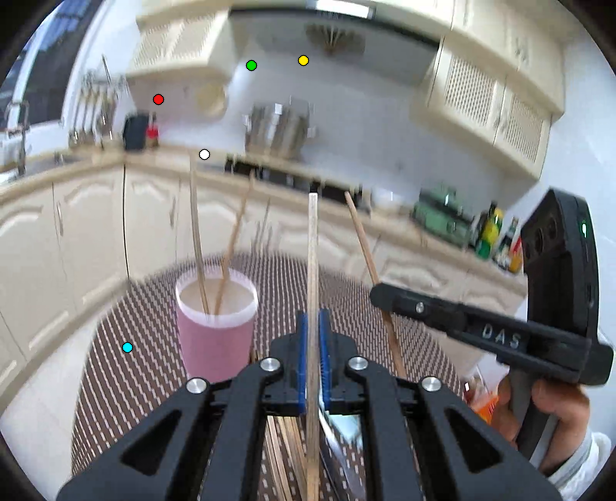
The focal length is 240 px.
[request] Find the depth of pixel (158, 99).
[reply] 115.5 cm
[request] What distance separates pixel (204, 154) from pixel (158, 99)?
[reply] 74.9 cm
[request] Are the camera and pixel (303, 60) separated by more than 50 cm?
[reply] yep
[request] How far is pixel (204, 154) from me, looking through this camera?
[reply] 113.9 cm
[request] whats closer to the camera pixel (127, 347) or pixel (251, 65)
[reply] pixel (127, 347)
